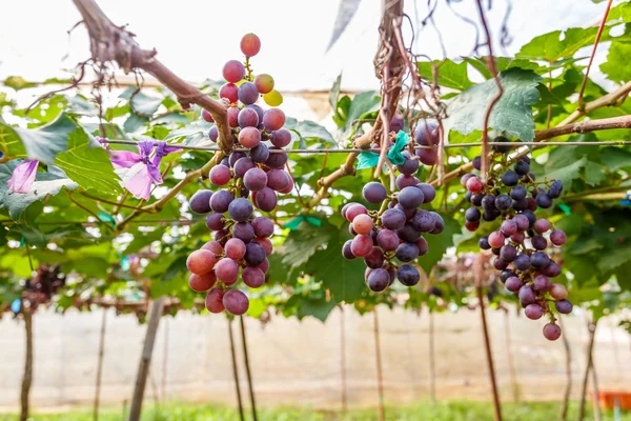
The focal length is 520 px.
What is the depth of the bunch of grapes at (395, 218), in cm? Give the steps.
Endpoints: (402, 130), (403, 285)
True size ≈ 25.2 cm
Apparent size = sqrt((403 - 402)^2 + (285 - 130)^2) = 155 px
Depth = focal length * true size / apparent size = 520 * 25.2 / 155 = 84.5 cm
